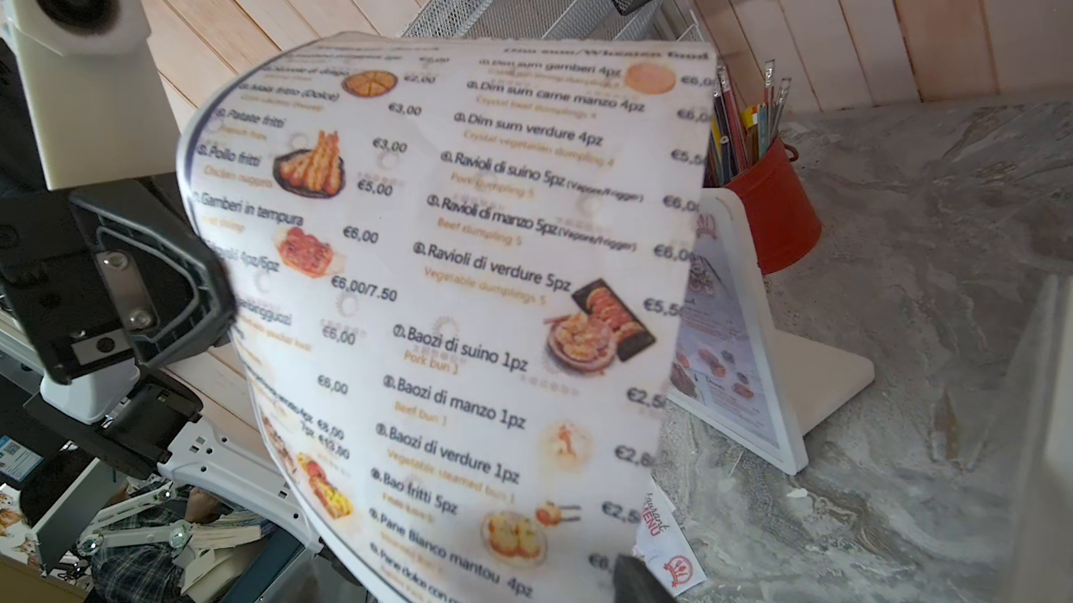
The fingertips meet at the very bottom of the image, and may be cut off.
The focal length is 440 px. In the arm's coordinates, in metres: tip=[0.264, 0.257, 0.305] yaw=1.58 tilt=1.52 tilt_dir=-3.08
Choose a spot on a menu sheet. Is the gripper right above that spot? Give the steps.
Menu sheet: at (442, 199)
Where the gripper would land: (497, 600)
Error right in the picture ≈ 0.038 m, ignoring height (the point only appears left of the landing spot because of the viewpoint)
Error up in the picture ≈ 0.048 m
Picture right, in the arm's axes = (cos(yaw), sin(yaw)) = (cos(1.58), sin(1.58)) = (-0.009, 1.000)
Picture up, in the arm's axes = (-sin(yaw), cos(yaw)) = (-1.000, -0.009)
Move = error right × picture right + error up × picture up = 0.038 × (-0.009, 1.000) + 0.048 × (-1.000, -0.009) = (-0.048, 0.038) m
New position = tip + move = (0.264, 0.257) + (-0.048, 0.038) = (0.216, 0.295) m
Length of the move = √((-0.048)² + 0.038²) = 0.061 m
Lined up (within 0.02 m)? 0.061 ≥ 0.02, so no
